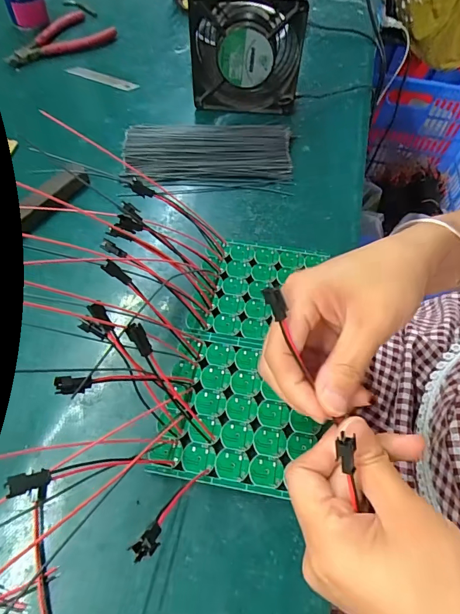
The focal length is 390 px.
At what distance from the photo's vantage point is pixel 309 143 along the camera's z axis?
446 mm

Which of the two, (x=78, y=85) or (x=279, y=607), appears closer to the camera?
(x=279, y=607)

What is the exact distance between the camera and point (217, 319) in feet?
1.019

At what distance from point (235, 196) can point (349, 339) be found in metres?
0.233

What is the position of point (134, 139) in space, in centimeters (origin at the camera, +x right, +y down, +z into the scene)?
(-10.3, -18.1, 41.7)

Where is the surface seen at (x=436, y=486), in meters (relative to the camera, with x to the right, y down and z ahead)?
(0.167, 0.143, 0.317)

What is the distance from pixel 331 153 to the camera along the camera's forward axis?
444mm

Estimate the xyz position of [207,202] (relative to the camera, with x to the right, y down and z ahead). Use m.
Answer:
(-0.022, -0.104, 0.388)

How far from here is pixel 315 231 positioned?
0.373m

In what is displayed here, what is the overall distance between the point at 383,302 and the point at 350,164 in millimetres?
279

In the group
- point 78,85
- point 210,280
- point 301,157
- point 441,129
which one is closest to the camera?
point 210,280

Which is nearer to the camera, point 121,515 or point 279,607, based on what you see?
point 279,607

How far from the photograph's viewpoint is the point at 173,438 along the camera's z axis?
0.856ft

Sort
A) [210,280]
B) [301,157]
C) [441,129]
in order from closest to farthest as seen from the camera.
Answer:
[210,280] < [301,157] < [441,129]

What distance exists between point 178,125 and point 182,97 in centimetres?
7.3

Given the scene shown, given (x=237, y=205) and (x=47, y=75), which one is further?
(x=47, y=75)

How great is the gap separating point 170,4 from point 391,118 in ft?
2.649

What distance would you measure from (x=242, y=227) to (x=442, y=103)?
109.1 centimetres

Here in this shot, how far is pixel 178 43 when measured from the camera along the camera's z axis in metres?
0.539

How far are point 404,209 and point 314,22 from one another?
0.684 metres

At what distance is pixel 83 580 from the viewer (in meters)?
0.229

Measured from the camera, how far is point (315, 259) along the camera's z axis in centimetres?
34.5

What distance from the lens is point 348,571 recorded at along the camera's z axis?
0.552 ft
